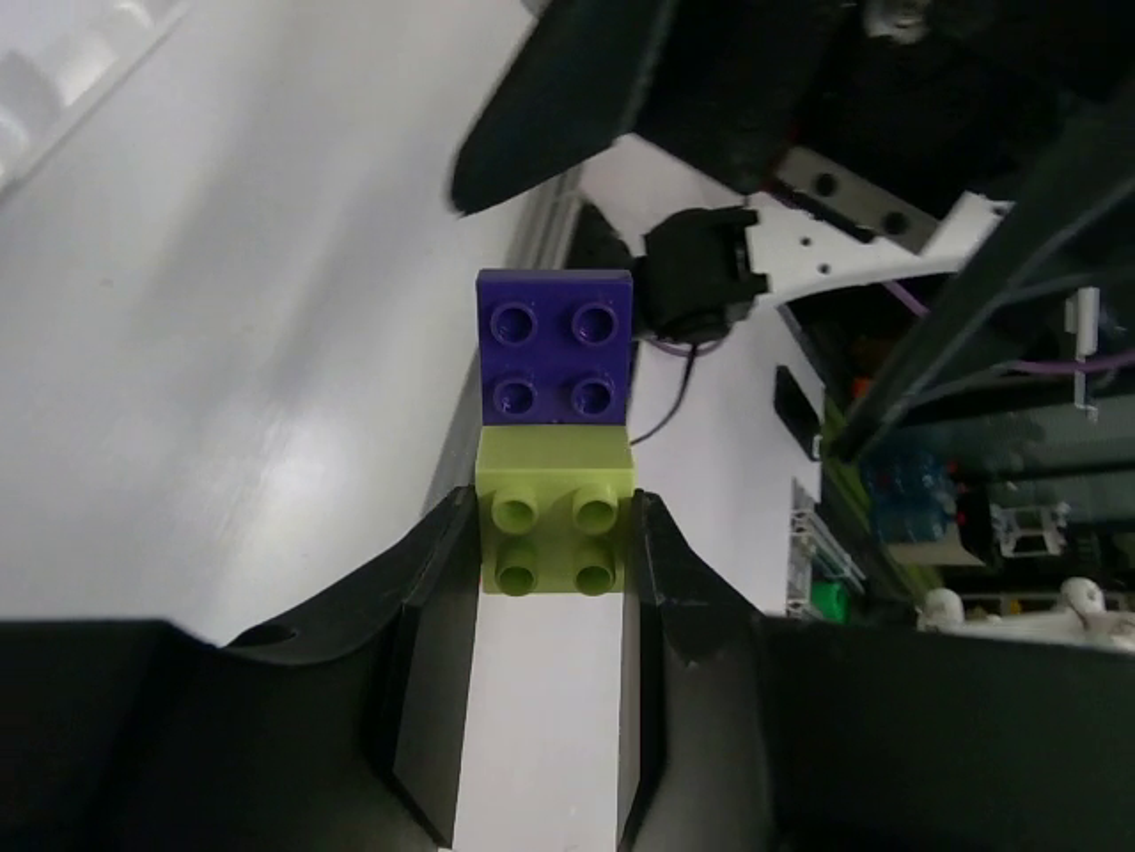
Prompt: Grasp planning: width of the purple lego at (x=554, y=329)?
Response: The real width of the purple lego at (x=554, y=329) is roughly 31 millimeters.

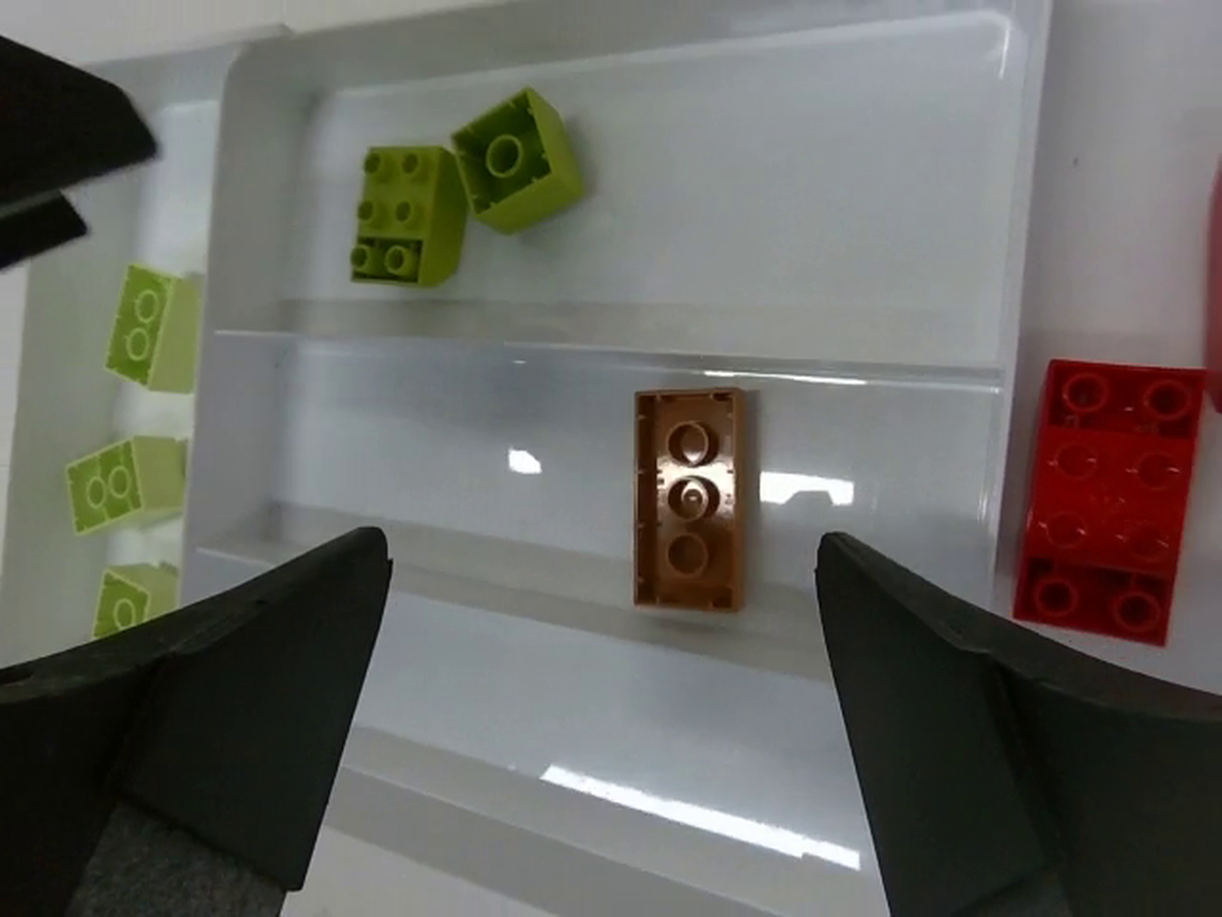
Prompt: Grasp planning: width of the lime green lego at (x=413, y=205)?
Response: The real width of the lime green lego at (x=413, y=205) is roughly 37 millimeters.

